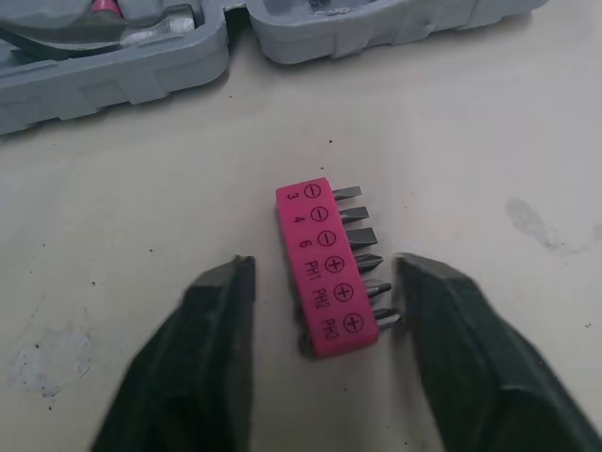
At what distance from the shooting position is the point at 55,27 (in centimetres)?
12.8

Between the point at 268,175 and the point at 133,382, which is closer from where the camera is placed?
the point at 133,382

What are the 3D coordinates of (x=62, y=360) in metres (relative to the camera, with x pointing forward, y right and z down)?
(0.099, -0.065, 0.037)

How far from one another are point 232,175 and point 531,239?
92 mm

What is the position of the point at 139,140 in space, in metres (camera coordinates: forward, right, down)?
(0.130, -0.057, -0.030)

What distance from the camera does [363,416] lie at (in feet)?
0.28

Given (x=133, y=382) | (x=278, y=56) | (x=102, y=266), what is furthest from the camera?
(x=278, y=56)

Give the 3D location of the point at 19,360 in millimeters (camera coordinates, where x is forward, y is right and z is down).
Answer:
(100, -77, 37)

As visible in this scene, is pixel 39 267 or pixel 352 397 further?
pixel 39 267

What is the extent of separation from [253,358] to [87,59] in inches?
4.17

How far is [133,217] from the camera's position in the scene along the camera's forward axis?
0.12 m

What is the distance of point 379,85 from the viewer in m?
0.13

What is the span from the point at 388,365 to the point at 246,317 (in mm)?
36

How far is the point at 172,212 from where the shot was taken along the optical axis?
11.6 cm

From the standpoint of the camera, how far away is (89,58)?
11.7 centimetres

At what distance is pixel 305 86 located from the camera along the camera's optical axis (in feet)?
0.44

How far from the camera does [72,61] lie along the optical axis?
0.12m

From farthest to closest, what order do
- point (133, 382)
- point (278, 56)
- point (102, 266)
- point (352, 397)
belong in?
point (278, 56), point (102, 266), point (352, 397), point (133, 382)

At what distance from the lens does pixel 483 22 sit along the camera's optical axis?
0.443 feet

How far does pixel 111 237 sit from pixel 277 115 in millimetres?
68

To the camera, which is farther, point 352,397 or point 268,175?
point 268,175

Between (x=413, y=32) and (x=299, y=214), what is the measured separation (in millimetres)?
88
